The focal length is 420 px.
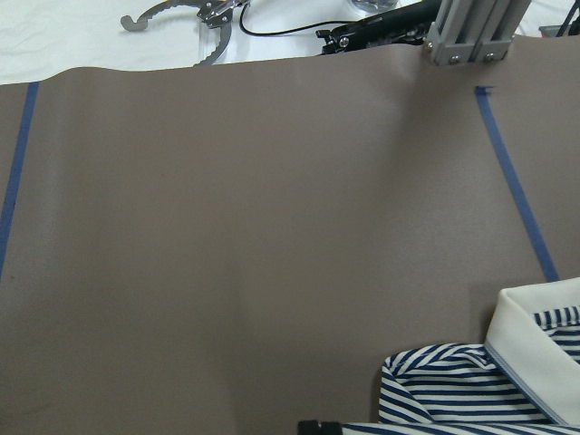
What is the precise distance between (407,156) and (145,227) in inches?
8.52

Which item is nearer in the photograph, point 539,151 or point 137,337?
point 137,337

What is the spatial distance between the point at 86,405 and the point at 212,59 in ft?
1.34

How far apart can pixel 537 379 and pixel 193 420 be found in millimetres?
218

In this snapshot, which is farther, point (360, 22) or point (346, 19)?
point (346, 19)

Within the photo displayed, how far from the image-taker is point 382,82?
0.38 m

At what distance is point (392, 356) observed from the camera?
0.901 feet

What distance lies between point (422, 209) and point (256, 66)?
202 mm

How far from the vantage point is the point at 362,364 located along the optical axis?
0.28m

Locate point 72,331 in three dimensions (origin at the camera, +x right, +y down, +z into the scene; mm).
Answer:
(-149, 76, 289)

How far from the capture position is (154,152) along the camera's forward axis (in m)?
0.35

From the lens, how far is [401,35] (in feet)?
1.63

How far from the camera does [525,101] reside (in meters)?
0.37

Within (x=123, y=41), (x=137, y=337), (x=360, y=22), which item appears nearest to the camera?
(x=137, y=337)

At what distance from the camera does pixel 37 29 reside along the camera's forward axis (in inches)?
22.35

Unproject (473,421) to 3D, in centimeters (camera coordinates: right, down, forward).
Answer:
(11.2, 12.3, 25.6)

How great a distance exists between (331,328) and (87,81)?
309 mm

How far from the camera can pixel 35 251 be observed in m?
0.32

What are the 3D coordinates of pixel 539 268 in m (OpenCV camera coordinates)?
(0.180, 0.035, 0.303)

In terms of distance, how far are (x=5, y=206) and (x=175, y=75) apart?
18.0 cm

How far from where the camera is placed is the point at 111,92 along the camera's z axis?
38.1 centimetres

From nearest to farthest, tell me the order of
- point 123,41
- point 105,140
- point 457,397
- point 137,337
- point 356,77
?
1. point 457,397
2. point 137,337
3. point 105,140
4. point 356,77
5. point 123,41

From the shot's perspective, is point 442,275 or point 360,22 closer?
point 442,275
